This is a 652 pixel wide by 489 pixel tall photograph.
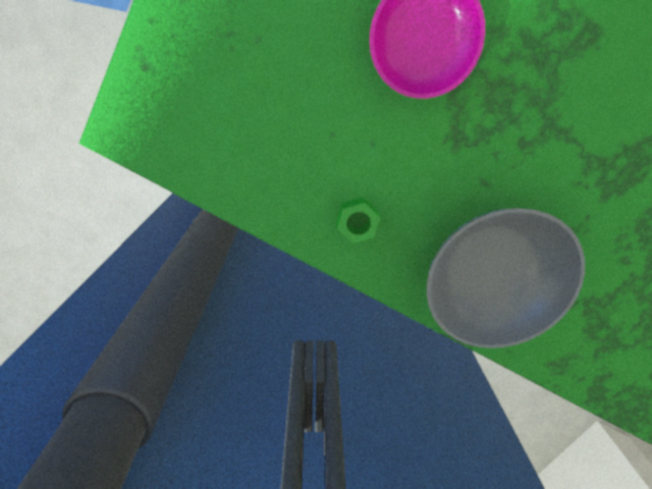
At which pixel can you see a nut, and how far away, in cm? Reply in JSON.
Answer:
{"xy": [361, 230], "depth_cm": 37.9}

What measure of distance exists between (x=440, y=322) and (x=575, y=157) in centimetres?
17.7

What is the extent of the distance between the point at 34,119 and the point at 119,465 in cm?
115.1

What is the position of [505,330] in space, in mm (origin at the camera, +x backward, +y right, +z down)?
(-402, 164, 78)

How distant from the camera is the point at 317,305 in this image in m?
1.024

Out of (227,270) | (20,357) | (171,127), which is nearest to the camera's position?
(171,127)

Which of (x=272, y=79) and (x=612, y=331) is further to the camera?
(x=612, y=331)

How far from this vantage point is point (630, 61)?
33.8 centimetres

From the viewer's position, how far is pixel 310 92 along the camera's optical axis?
0.341m

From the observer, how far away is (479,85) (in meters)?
0.342

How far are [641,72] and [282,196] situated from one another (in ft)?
0.975

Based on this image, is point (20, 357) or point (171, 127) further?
point (20, 357)

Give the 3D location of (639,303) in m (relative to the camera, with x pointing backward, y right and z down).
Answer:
(-0.426, 0.303, 0.057)

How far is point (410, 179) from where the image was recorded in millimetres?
371

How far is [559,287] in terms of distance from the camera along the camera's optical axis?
38.6cm

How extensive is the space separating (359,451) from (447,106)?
559mm

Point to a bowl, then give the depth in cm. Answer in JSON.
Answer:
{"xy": [426, 44], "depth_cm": 32.6}

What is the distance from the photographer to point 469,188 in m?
0.376

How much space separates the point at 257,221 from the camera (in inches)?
15.06
